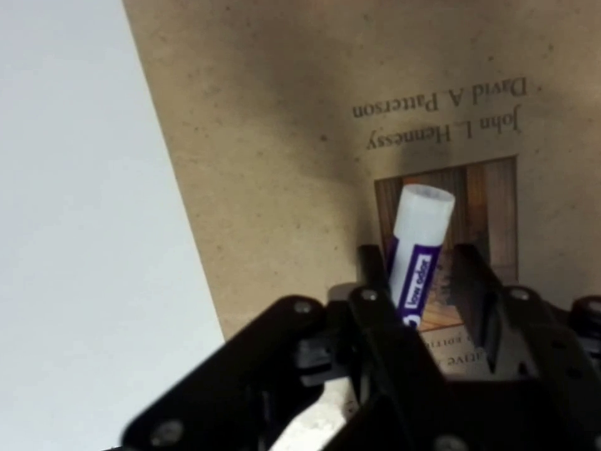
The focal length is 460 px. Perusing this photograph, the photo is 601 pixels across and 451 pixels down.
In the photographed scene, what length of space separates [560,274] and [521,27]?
9.6 centimetres

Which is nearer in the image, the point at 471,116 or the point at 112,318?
the point at 471,116

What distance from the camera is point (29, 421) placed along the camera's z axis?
12.50 inches

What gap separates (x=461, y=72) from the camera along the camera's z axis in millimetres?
151

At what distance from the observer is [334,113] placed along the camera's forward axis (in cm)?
15.5

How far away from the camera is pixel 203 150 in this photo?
0.522 feet

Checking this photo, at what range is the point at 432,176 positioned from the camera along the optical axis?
0.537 feet

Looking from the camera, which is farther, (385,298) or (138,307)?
(138,307)

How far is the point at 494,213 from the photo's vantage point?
169 millimetres

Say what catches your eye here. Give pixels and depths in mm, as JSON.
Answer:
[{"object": "book", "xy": [283, 188], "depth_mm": 165}, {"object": "marker", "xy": [418, 253], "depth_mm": 155}]

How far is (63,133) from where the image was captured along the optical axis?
252 mm

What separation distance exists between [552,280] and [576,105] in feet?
0.228

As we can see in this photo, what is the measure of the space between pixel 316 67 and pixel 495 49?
6.0 centimetres

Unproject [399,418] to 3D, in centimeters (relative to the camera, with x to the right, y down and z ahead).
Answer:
(1.6, 3.2, 7.5)

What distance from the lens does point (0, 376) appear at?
1.001 ft

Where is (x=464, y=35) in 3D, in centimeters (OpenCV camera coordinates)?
(5.4, -6.2, 14.7)

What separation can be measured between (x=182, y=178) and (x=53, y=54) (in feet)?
0.426

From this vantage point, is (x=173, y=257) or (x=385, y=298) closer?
(x=385, y=298)
